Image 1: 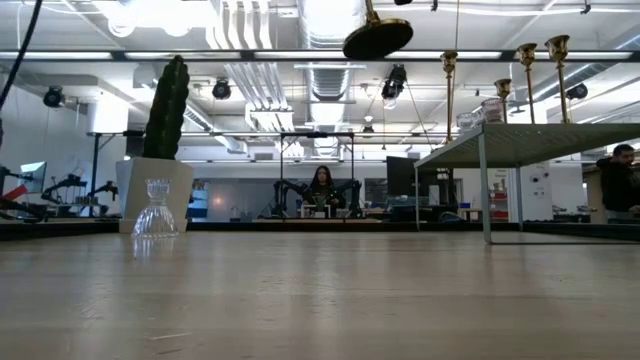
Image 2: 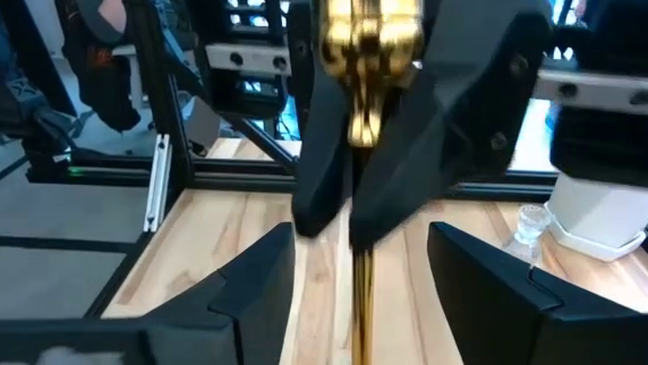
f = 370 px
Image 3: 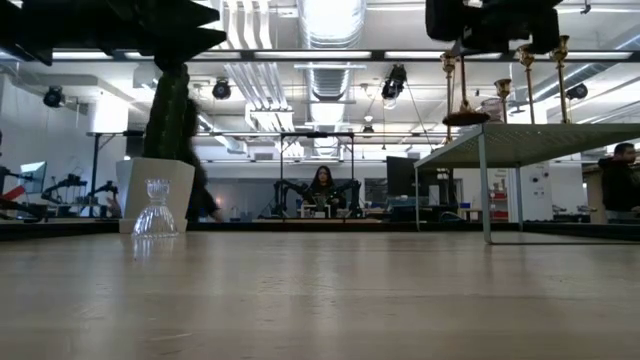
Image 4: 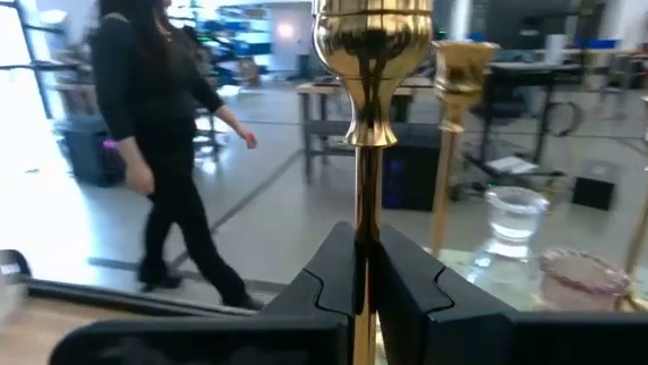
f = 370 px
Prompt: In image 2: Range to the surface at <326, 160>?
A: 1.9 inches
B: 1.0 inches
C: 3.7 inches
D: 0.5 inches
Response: C

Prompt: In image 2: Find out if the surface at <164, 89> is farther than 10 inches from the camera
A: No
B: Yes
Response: B

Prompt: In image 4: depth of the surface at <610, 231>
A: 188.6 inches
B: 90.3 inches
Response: B

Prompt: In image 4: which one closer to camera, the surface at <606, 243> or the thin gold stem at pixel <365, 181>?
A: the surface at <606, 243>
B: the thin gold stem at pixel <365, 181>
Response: B

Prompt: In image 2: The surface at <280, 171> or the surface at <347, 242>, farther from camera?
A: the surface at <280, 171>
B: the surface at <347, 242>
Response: A

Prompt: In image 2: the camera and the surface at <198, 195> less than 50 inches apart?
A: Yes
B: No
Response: A

